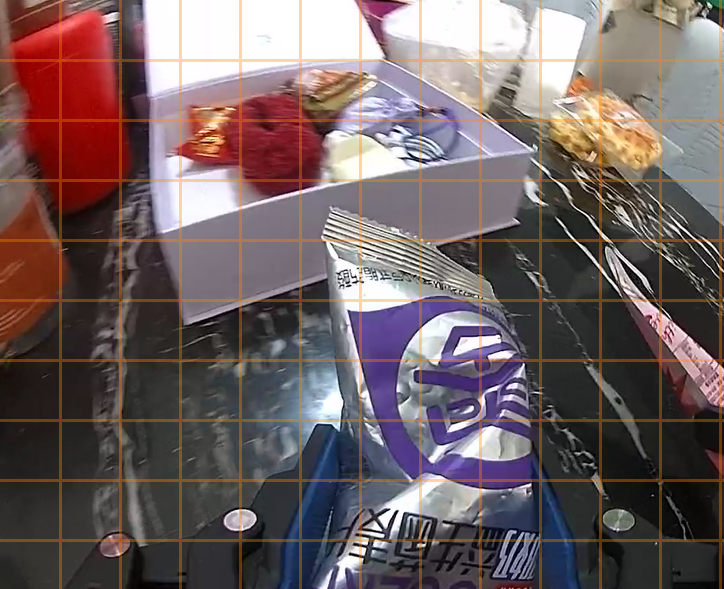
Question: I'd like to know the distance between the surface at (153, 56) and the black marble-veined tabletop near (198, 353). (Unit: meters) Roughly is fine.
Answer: ~0.30 m

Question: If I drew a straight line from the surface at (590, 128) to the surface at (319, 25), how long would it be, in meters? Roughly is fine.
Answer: ~0.28 m

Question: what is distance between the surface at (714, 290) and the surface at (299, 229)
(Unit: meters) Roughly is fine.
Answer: ~0.30 m

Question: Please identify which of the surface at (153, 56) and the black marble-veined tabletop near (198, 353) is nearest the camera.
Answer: the black marble-veined tabletop near (198, 353)

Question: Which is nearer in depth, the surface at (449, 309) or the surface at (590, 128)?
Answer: the surface at (449, 309)

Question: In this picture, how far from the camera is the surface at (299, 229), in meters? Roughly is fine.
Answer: ~0.22 m

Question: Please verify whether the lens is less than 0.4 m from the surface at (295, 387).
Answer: yes

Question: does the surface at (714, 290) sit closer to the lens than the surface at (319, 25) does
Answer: yes

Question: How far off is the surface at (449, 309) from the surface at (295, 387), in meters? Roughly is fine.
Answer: ~0.11 m

